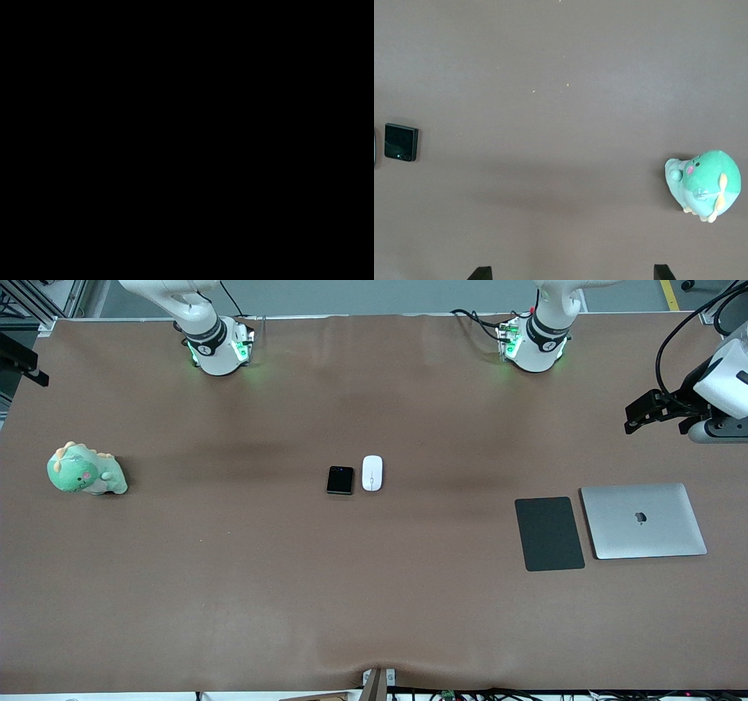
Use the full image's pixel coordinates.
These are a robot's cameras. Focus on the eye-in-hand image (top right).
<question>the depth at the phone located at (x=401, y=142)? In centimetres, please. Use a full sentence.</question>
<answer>Along the camera's viewing axis, the phone located at (x=401, y=142) is 66.1 centimetres out.</answer>
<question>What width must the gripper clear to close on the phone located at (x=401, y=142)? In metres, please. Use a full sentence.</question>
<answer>From the image, the width of the phone located at (x=401, y=142) is estimated at 0.078 metres.</answer>
